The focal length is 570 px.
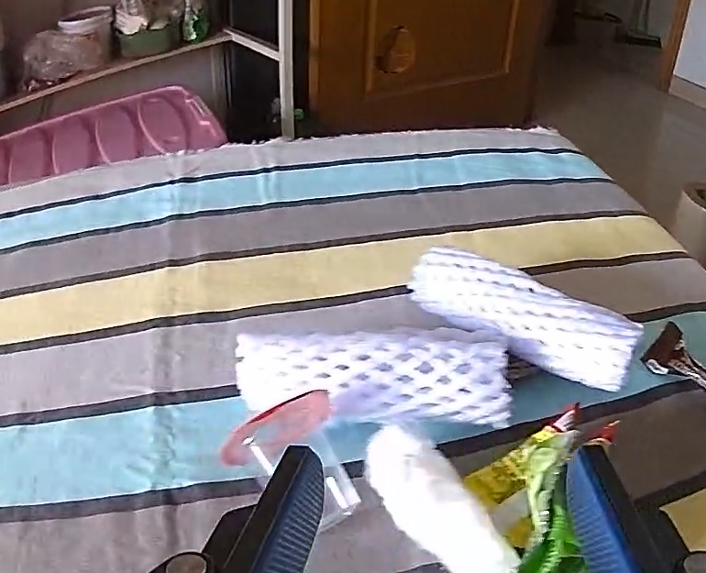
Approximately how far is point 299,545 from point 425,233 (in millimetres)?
268

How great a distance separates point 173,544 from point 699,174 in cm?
189.1

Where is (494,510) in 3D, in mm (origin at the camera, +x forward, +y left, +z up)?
(191, -50, -82)

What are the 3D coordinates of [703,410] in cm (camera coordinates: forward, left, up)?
(22.8, -16.7, -6.0)

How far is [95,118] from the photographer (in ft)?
3.313

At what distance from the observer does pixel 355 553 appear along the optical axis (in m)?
0.188

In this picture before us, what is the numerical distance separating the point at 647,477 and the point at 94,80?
124.6cm

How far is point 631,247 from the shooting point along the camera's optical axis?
33.7cm

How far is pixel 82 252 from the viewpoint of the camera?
33.5 centimetres

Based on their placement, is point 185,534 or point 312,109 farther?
point 312,109

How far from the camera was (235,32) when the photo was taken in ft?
3.933

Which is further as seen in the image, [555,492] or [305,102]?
[305,102]

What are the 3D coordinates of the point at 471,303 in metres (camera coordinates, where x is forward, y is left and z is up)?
(0.244, -0.052, -0.008)

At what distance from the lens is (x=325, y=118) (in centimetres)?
129.6

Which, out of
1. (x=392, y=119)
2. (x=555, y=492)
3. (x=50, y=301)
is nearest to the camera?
(x=555, y=492)

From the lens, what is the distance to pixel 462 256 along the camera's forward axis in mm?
261

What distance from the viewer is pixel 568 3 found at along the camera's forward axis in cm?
263.6

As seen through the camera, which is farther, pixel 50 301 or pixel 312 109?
pixel 312 109

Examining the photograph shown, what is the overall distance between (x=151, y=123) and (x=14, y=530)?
35.49 inches

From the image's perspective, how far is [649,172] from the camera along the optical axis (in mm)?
1549

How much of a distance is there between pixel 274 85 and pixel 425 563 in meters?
1.175

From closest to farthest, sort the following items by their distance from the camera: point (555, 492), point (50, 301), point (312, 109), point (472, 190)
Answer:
point (555, 492) → point (50, 301) → point (472, 190) → point (312, 109)

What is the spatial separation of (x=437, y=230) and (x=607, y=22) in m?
3.245
